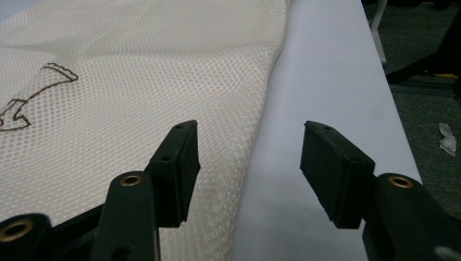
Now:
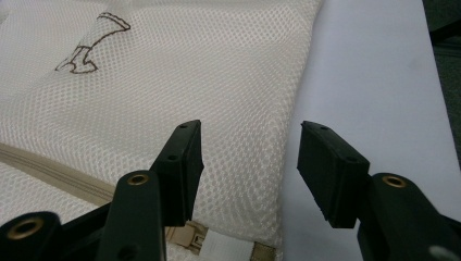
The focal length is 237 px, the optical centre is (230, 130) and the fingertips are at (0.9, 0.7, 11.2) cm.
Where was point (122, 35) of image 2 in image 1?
[66, 86]
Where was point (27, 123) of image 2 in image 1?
out of view
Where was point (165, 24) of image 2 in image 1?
[116, 74]
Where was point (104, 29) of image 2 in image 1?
[46, 81]
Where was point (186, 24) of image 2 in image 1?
[137, 74]
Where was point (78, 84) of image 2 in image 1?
[1, 143]
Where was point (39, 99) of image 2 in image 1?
out of view
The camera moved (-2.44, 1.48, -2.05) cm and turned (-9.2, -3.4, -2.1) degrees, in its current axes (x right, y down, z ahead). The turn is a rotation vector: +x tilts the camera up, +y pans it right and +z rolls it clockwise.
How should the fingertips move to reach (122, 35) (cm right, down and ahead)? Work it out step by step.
In image 1: (66, 86)
Lens distortion: small
With the camera's turn undone = (66, 86) rotated by (9.2, 3.4, 2.1) degrees = (82, 42)
Parallax in x = 82 − 122 = -40 px
Pixels from centre = 82 − 230 = -148 px
Depth = (focal length × move right − pixels from centre × move ahead) ÷ parallax = (237 × (-2.44) − (-148) × (-2.05)) ÷ (-40) = (-578.28 − 303.4) ÷ (-40) = -881.68 ÷ (-40) = 22.0 cm
Right of the camera = (x − centre x) × depth ÷ focal length = (122 − 230) × 22.0 ÷ 237 = -10.0 cm
Down from the camera = (y − centre y) × depth ÷ focal length = (35 − 130) × 22.0 ÷ 237 = -8.8 cm
From the fingertips = (right, down, depth) − fingertips = (-10.0, -8.8, 22.0) − (0.9, 0.7, 11.2) = (-10.9, -9.5, 10.8) cm
Would the fingertips close on that exact spot? no
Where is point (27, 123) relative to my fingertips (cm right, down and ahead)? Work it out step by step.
In image 1: out of view, so can't triangulate
Depth ≈ 17.6 cm
Right of the camera = (x − centre x) × depth ÷ focal length = (27 − 230) × 17.6 ÷ 237 = -15.1 cm
Down from the camera = (y − centre y) × depth ÷ focal length = (123 − 130) × 17.6 ÷ 237 = -0.5 cm
From the fingertips = (right, down, depth) − fingertips = (-15.1, -0.5, 17.6) − (0.9, 0.7, 11.2) = (-16.0, -1.2, 6.4) cm
Would the fingertips close on that exact spot? no
